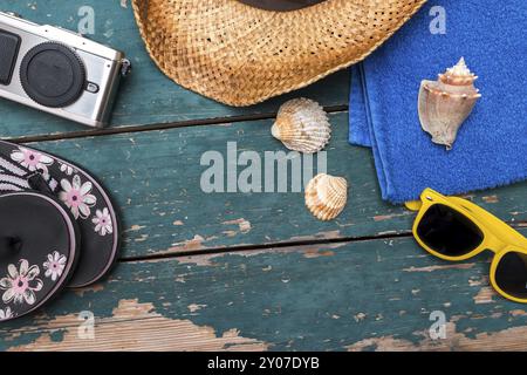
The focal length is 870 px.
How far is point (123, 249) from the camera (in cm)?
71.3
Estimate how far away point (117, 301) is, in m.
0.715
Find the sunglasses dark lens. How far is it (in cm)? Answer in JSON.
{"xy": [449, 231], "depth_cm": 69.3}
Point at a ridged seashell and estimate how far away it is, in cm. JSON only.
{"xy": [447, 103], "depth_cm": 66.5}
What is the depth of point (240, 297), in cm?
71.5
